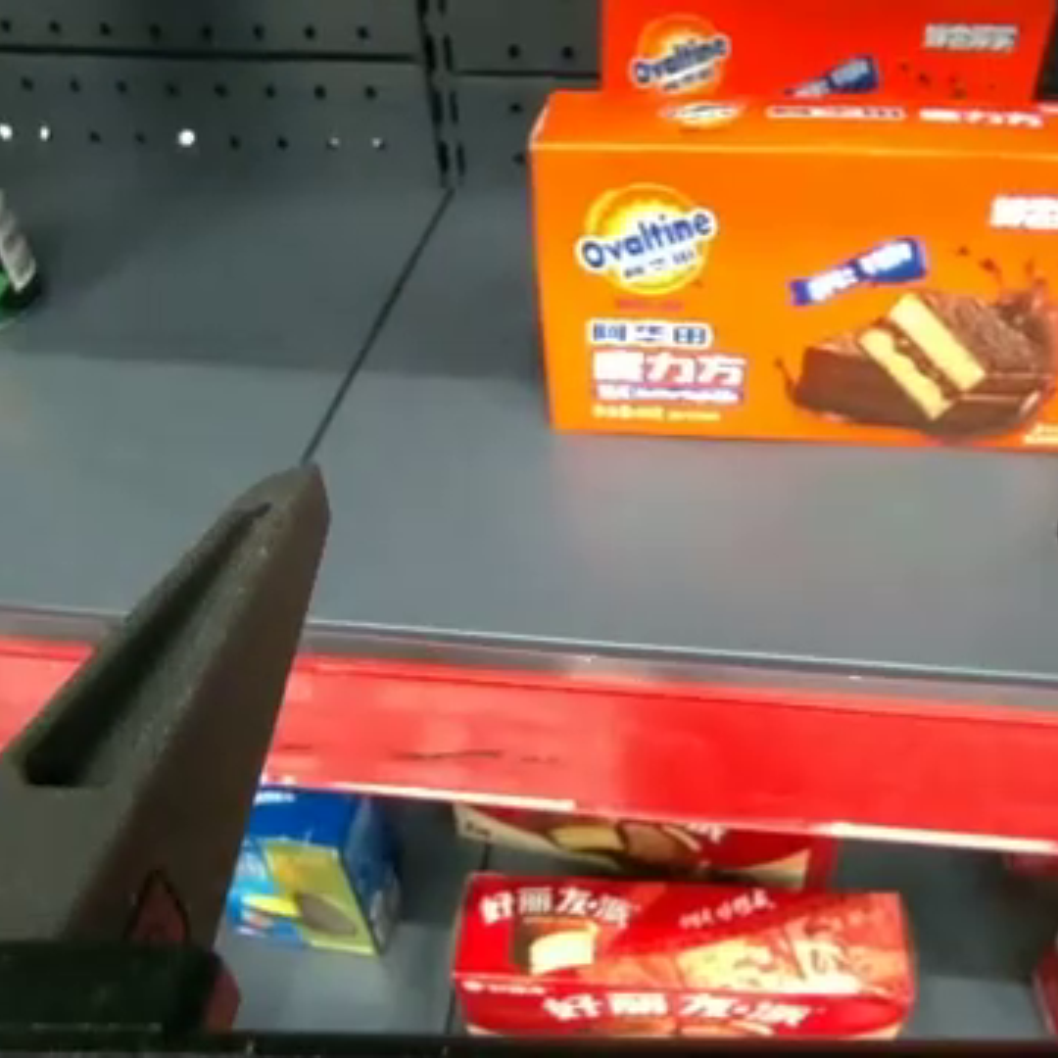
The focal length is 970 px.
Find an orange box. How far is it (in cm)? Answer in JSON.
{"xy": [844, 274], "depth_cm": 26.8}
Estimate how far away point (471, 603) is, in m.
0.264
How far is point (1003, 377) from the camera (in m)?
0.289
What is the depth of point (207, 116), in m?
0.435
